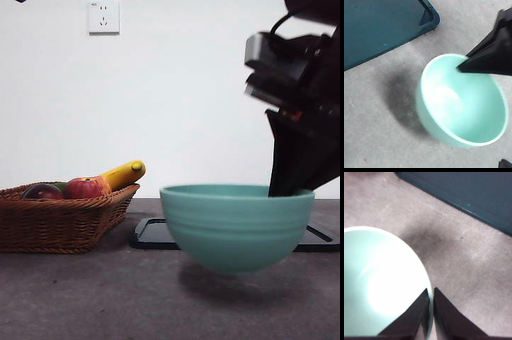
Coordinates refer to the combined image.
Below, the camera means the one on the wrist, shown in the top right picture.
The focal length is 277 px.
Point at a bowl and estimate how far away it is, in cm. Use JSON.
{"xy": [462, 102], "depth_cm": 39.4}
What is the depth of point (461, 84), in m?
0.388
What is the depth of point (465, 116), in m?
0.386
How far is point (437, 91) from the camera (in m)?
0.390
